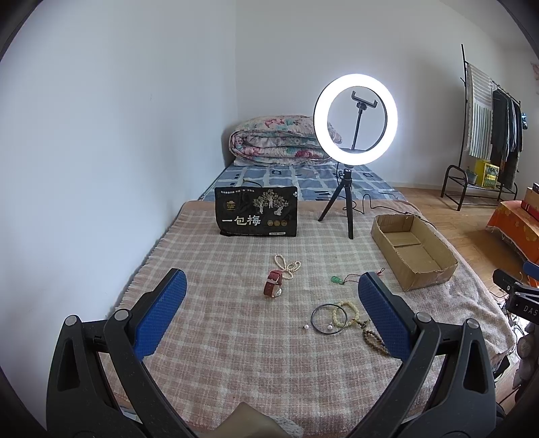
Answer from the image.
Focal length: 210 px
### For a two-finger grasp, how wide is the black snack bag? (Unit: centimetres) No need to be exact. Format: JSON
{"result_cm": 14}

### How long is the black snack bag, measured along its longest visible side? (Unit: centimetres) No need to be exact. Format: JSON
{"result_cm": 23}

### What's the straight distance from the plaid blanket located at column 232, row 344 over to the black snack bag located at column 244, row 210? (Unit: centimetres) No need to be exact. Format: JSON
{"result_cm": 37}

